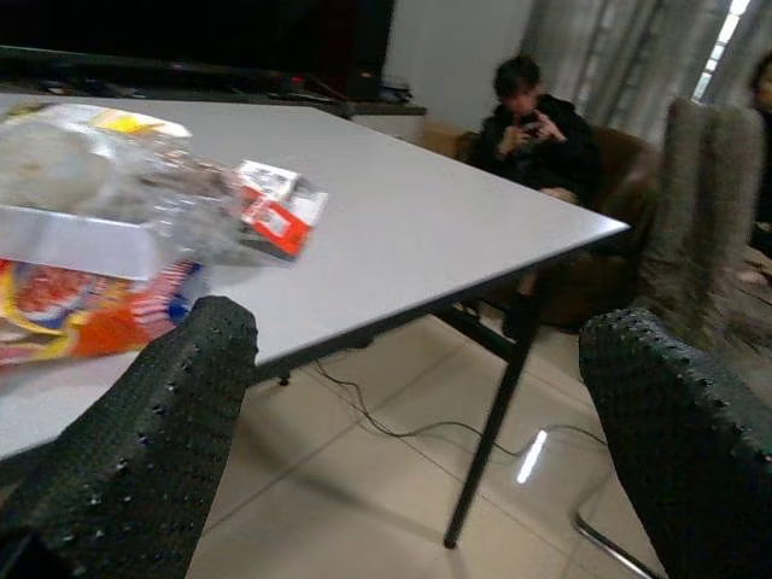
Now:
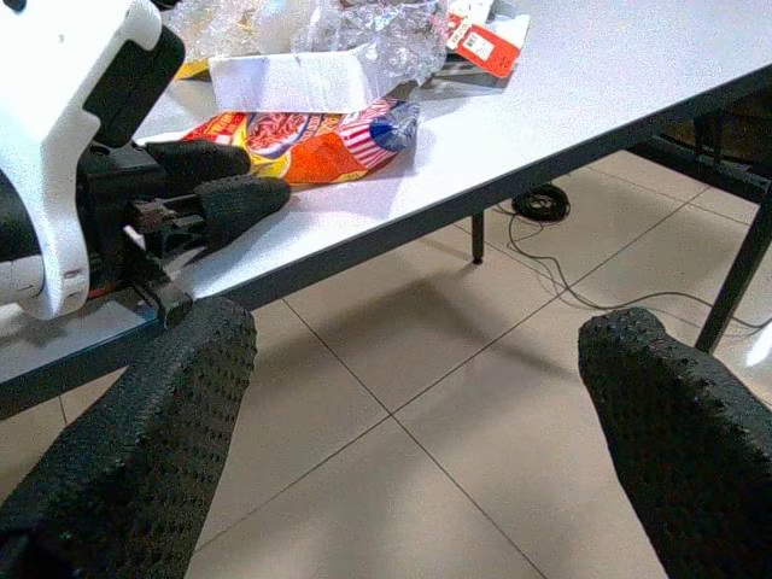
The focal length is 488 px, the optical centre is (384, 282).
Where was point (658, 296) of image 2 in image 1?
[442, 425]
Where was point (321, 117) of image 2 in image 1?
[106, 281]
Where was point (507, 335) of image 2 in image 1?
[306, 462]
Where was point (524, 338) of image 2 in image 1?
[323, 465]
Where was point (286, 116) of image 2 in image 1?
[65, 274]
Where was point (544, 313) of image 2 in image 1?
[343, 439]
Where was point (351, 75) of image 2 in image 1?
[141, 247]
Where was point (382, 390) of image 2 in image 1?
hidden
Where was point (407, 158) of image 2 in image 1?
hidden
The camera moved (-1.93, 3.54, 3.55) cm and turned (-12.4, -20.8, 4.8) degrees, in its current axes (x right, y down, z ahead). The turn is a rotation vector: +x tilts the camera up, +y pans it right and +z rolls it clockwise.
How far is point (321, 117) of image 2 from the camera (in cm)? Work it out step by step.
Match in image 1: (106, 281)
Lens distortion: small
With the camera's turn undone = (106, 281) rotated by (12.4, 20.8, -4.8) degrees = (302, 194)
Disparity in y = 194 - 117 = 77 px
Pixels from centre = 194 - 282 = -88 px
Depth = (focal length * move down - pixels from centre * move ahead) / disparity = (488 * 3.54 - (-88) * 3.55) / 77 = (1727.52 - (-312.4)) / 77 = 2039.92 / 77 = 26.5 cm
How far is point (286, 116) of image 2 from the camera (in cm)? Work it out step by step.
Match in image 1: (65, 274)
Lens distortion: small
With the camera's turn undone = (65, 274) rotated by (12.4, 20.8, -4.8) degrees = (270, 191)
Disparity in y = 191 - 116 = 75 px
Pixels from centre = 191 - 282 = -91 px
Depth = (focal length * move down - pixels from centre * move ahead) / disparity = (488 * 3.54 - (-91) * 3.55) / 75 = (1727.52 - (-323.05)) / 75 = 2050.57 / 75 = 27.3 cm
